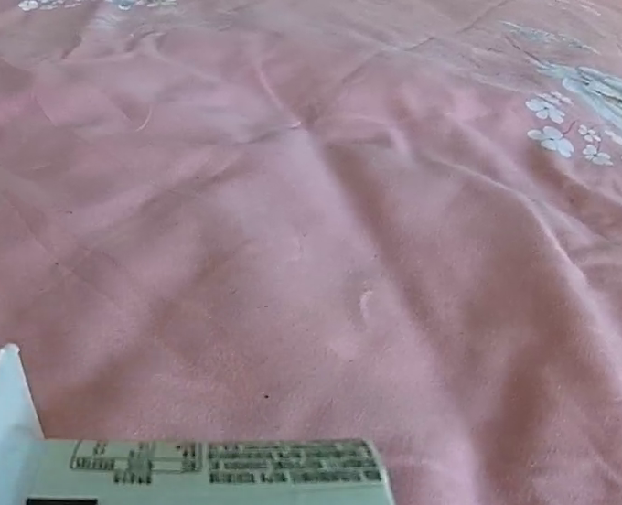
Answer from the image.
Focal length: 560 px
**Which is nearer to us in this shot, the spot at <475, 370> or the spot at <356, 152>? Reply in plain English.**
The spot at <475, 370> is closer.

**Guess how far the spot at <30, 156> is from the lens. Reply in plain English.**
I'd say 287 millimetres.

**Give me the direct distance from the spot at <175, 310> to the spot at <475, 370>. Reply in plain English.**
Somewhere around 117 millimetres.

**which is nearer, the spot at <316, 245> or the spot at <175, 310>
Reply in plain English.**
That's the spot at <175, 310>.

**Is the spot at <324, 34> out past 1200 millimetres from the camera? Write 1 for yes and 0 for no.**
0

